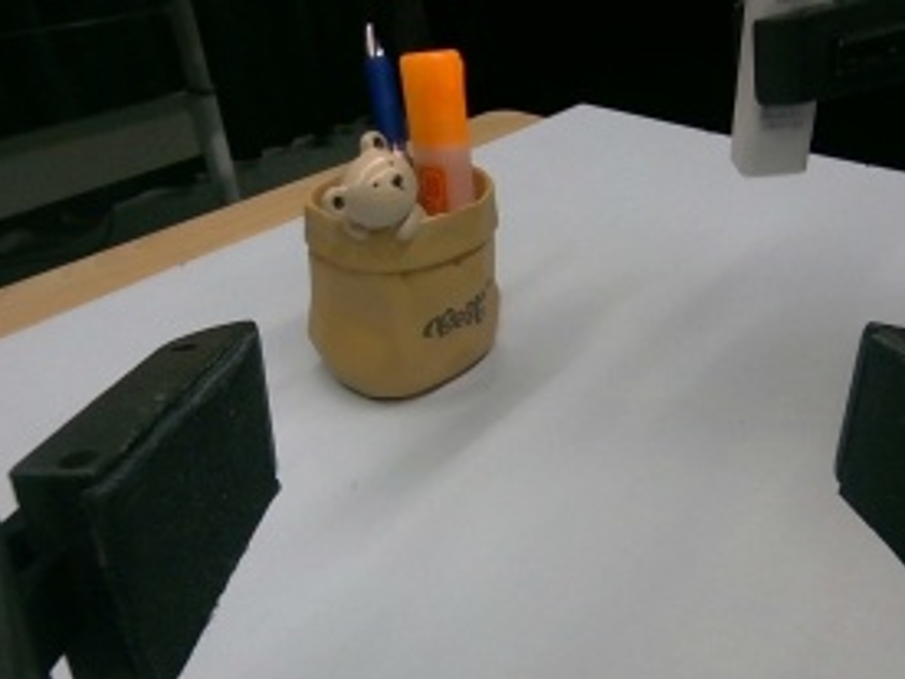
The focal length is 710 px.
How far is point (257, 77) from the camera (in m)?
2.215
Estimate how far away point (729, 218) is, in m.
0.448
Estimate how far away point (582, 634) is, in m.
0.213
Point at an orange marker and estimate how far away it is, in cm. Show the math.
Position in the image: (431, 70)
Opposite edges: (412, 135), (467, 128)
Span in the image = √((467 - 412)² + (135 - 128)²) = 55 px
True span ≈ 2.3 cm
Depth = focal length × true span / span in the image = 710 × 2.3 / 55 = 29.7 cm
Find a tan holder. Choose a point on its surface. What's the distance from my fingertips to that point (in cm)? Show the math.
Where the fingertips would meet: at (568, 406), depth ≈ 11.2 cm
Tan holder: at (404, 293), depth ≈ 27.5 cm
Ahead = object depth - fingertip depth = 27.5 - 11.2 = 16.3 cm
Right of the fingertips ≈ -4.8 cm
Down from the fingertips ≈ -4.1 cm
Straight-line distance = √(ahead² + right² + down²) = √(16.3² + (-4.8)² + (-4.1)²) = 17.5 cm
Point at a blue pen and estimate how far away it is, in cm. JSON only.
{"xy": [385, 106], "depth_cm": 30.4}
